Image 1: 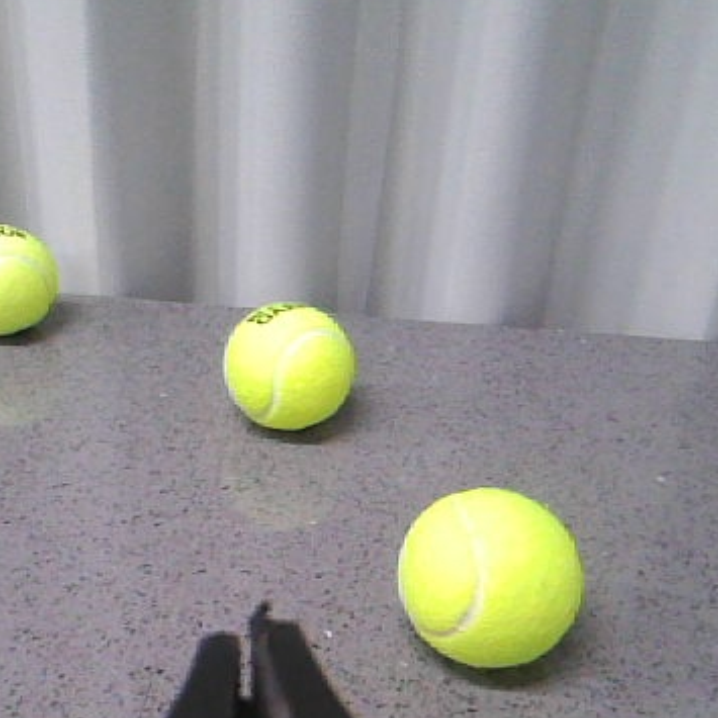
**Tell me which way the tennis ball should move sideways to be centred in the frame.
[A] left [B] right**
[A] left

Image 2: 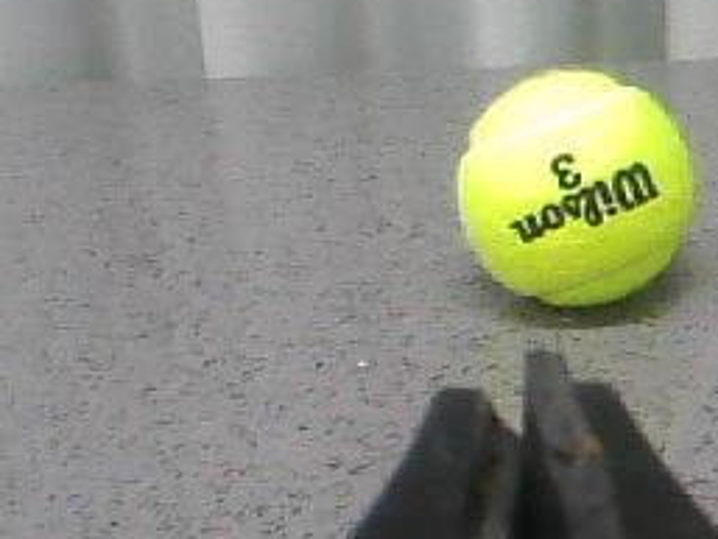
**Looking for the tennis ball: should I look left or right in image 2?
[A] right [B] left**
[A] right

